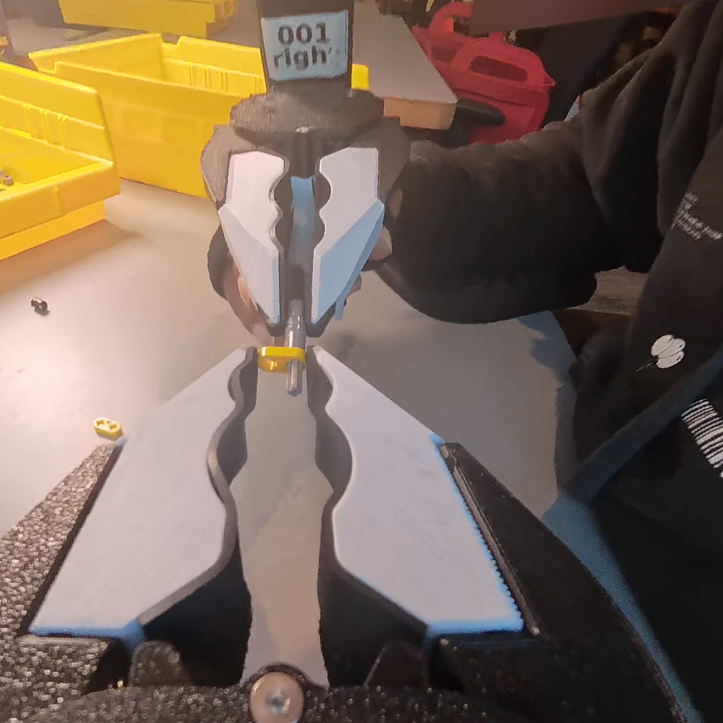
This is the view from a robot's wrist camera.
- the point at <40, 632> → the small yellow connector @ <276, 361> length: 10.0 centimetres
- larger camera distance the small yellow connector @ <276, 361> or the point at <122, 350>: the point at <122, 350>
- the point at <82, 601> camera depth: 5.8 centimetres
